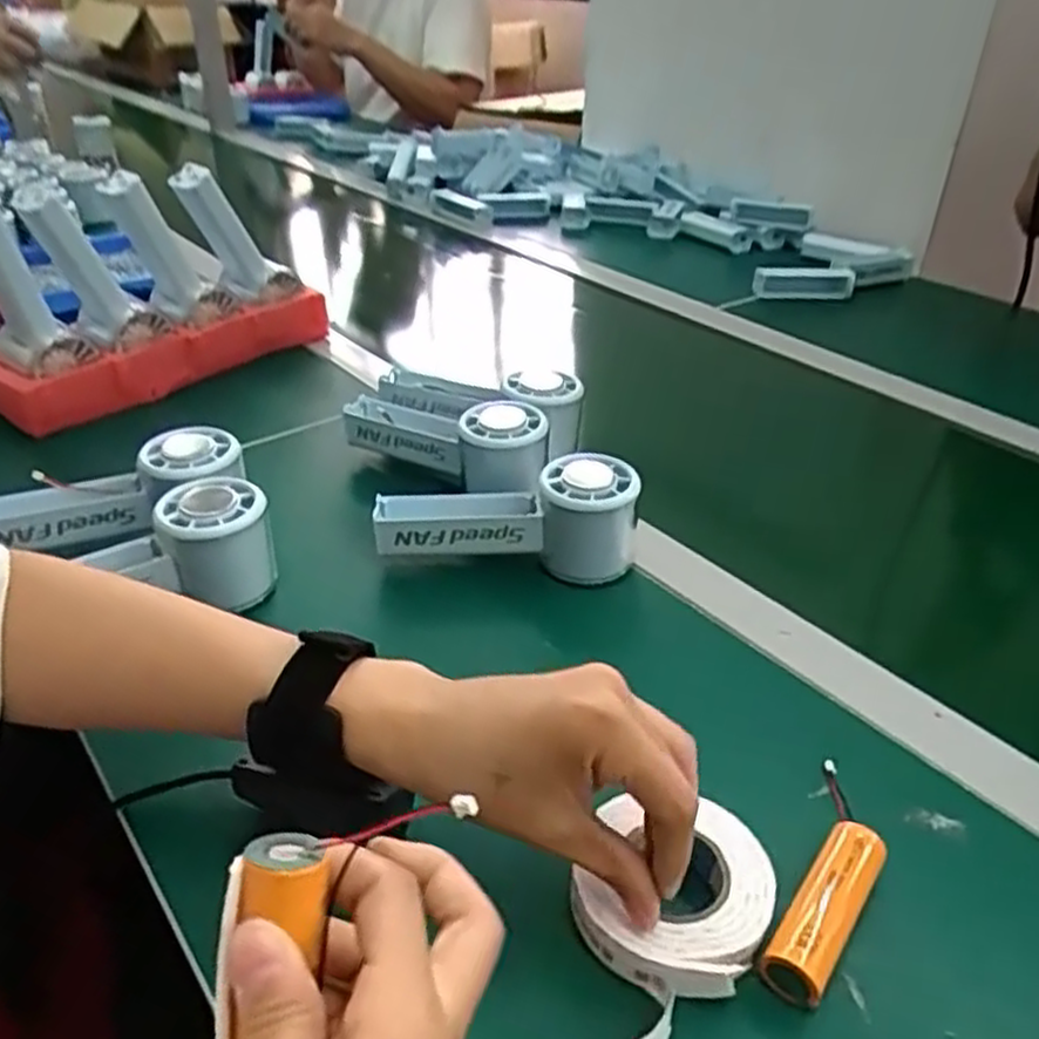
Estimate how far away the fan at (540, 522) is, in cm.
50.7
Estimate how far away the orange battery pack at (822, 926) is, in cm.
32.1
